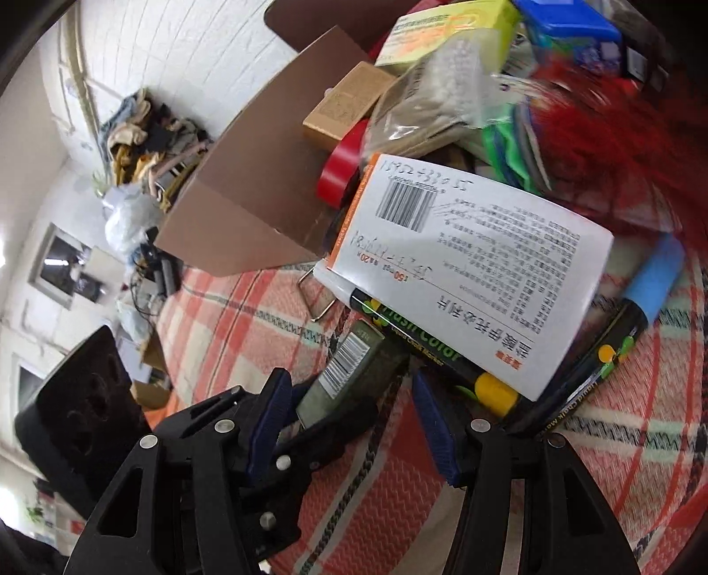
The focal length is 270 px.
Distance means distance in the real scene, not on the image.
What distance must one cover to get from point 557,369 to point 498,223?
0.181ft

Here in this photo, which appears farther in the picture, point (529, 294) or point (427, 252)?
point (427, 252)

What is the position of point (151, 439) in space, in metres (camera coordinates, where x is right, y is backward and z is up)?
(-0.064, -0.061, -0.044)

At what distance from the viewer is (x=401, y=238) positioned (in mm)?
109

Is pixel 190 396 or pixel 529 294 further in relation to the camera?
pixel 190 396

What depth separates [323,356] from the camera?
0.535 ft

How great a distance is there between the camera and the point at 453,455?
0.213 ft

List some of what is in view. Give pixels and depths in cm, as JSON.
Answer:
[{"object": "container", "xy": [265, 177], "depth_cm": 16.8}]

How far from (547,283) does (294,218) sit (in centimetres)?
16.8

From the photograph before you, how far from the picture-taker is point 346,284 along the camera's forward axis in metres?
0.146

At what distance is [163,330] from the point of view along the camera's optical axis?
556mm

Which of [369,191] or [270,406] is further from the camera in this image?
[369,191]

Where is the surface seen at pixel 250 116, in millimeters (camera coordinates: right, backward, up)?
(-74, -151, 133)

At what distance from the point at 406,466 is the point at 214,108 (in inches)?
34.59

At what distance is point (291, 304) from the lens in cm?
20.8

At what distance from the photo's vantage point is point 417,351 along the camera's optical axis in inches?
4.46

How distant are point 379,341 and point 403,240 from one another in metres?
0.044

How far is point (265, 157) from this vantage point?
16.5cm
